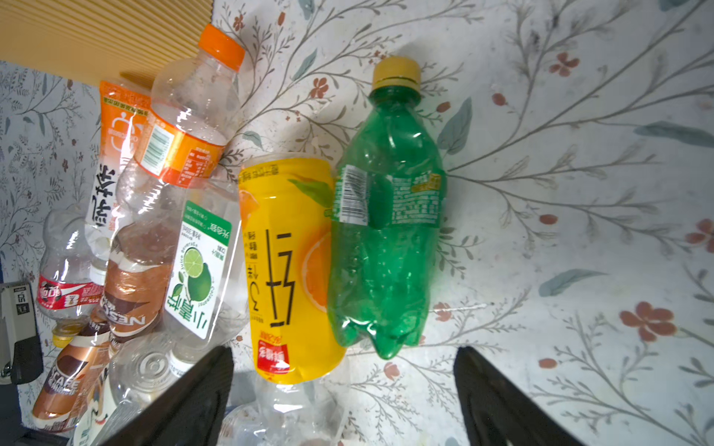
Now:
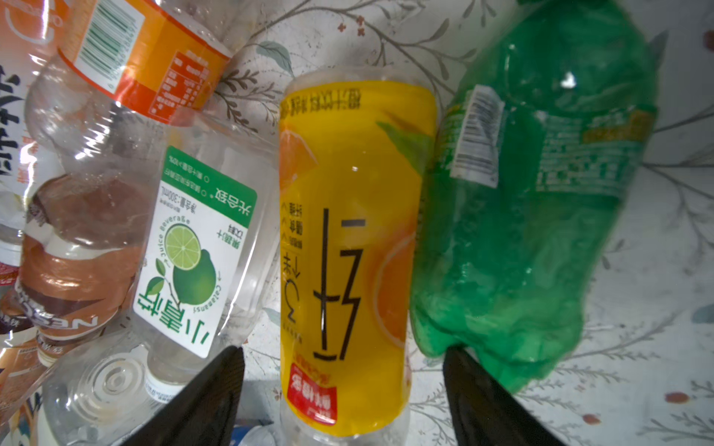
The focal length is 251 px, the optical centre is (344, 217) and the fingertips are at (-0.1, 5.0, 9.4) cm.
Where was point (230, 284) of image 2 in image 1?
[219, 285]
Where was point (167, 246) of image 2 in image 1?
[185, 263]
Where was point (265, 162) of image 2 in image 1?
[236, 205]
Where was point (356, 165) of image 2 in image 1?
[280, 203]
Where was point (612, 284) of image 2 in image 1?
[477, 271]
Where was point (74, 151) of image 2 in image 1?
[138, 209]
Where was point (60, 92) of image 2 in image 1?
[133, 176]
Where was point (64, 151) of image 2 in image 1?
[133, 209]
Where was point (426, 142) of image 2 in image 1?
[321, 186]
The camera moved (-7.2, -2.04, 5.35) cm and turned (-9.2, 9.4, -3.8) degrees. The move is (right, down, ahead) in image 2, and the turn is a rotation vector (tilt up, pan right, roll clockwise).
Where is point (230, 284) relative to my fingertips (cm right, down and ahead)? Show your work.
In image 1: (219, 285)
Lens distortion: small
With the camera's turn undone = (219, 285) rotated by (9.2, -9.4, 3.8) degrees = (164, 238)
Shift in x = 164 - 230 = -66 px
Pixels from centre = 164 - 344 = -180 px
Depth = (focal length × move right - pixels from centre × move ahead) / shift = (251 × (-7.2) - (-180) × 5.35) / (-66) = (-1807.2 - (-963)) / (-66) = -844.2 / (-66) = 12.8 cm
Right of the camera ≈ -5.8 cm
Down from the camera ≈ 3.2 cm
Offset = (right, down, depth) - fingertips = (-5.8, 3.2, 12.8) - (-0.1, 5.0, 9.4) = (-5.7, -1.8, 3.4) cm
Between the fingers? no
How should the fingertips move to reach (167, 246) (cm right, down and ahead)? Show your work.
In image 1: (185, 263)
Lens distortion: small
With the camera's turn undone = (185, 263) rotated by (9.2, -9.4, 3.8) degrees = (121, 212)
Shift in x = 121 - 167 = -46 px
Pixels from centre = 121 - 344 = -223 px
Depth = (focal length × move right - pixels from centre × move ahead) / shift = (251 × (-7.2) - (-223) × 5.35) / (-46) = (-1807.2 - (-1193.05)) / (-46) = -614.15 / (-46) = 13.4 cm
Right of the camera = (x - centre x) × depth / focal length = (167 - 344) × 13.4 / 251 = -9.4 cm
Down from the camera = (y - centre y) × depth / focal length = (246 - 217) × 13.4 / 251 = 1.5 cm
Offset = (right, down, depth) - fingertips = (-9.4, 1.5, 13.4) - (-0.1, 5.0, 9.4) = (-9.3, -3.5, 4.0) cm
Between the fingers? no
